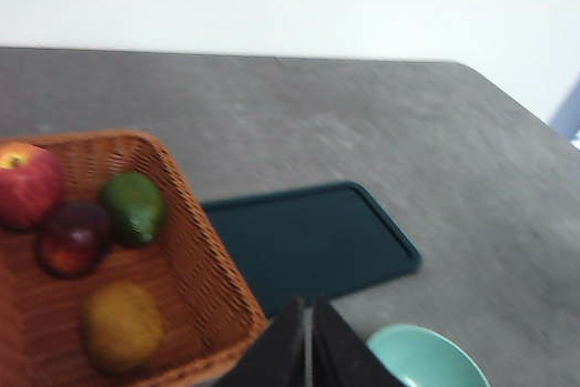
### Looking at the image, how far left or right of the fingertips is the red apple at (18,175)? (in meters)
0.244 meters left

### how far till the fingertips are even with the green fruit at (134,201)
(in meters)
roughly 0.326 meters

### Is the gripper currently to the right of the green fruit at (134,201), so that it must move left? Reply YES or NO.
YES

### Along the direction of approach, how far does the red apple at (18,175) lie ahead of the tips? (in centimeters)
roughly 29.7 centimeters

